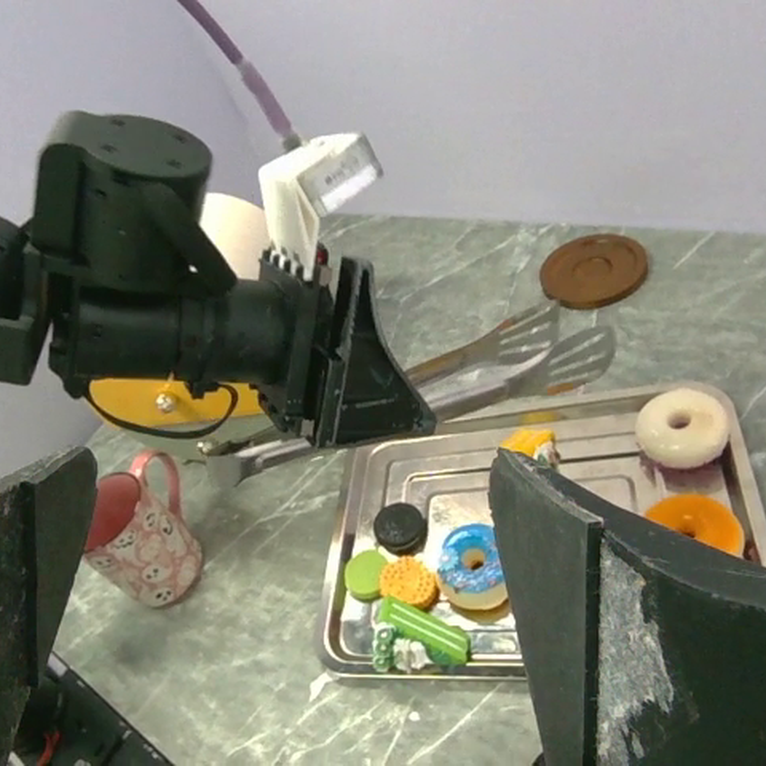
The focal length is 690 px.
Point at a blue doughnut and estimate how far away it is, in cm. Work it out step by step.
Location: (471, 538)
Opposite edges: (460, 527), (474, 593)
Size in the image = √((474 − 460)² + (593 − 527)²) = 67 px
True size ≈ 5.4 cm
Depth = focal length × true size / size in the image = 690 × 5.4 / 67 = 55.6 cm
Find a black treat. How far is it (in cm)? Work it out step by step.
Location: (401, 522)
Opposite edges: (374, 529), (426, 529)
Size in the image = 426 − 374 = 52 px
True size ≈ 4.7 cm
Depth = focal length × true size / size in the image = 690 × 4.7 / 52 = 62.4 cm
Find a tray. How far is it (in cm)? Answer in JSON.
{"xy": [425, 471], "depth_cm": 66.9}
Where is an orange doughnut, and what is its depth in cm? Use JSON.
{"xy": [691, 514], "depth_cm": 49.8}
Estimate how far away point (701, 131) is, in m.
0.667
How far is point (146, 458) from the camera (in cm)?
68.1
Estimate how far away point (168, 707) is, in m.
0.611
